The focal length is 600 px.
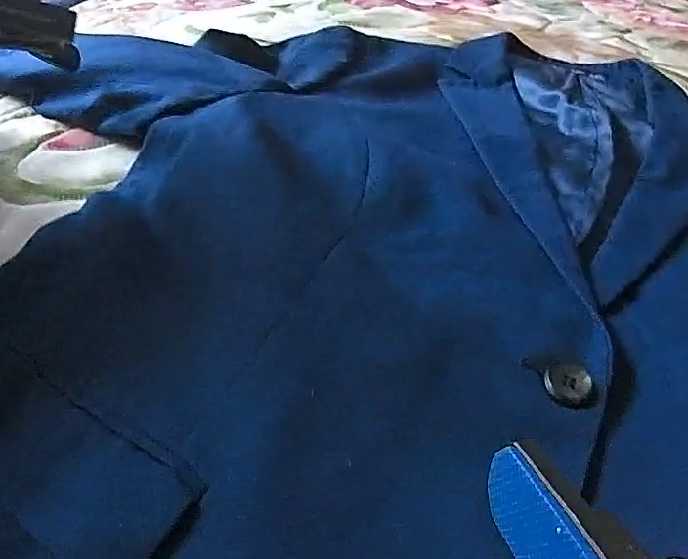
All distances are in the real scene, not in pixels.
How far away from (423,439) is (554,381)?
51 mm

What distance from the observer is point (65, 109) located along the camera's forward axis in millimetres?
370

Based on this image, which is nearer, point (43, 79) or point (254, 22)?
point (43, 79)

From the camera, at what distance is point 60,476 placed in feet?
0.521

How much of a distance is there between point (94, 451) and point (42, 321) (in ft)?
0.216

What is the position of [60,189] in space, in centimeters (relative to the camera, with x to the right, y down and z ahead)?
(-14.9, -4.8, 30.5)

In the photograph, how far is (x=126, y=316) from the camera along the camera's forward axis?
0.699 feet

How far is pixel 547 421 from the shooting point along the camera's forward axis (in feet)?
0.617

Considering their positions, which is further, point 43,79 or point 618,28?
point 618,28

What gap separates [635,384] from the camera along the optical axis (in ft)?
0.679

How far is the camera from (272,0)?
0.661 m

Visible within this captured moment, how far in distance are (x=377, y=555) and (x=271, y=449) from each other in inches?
1.73

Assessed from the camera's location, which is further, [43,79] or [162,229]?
[43,79]

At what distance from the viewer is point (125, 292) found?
0.728 feet

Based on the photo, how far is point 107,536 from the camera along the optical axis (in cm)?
14.4

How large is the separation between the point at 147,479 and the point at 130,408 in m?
0.028

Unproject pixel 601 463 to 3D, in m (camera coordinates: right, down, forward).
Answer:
(0.082, 0.057, 0.180)
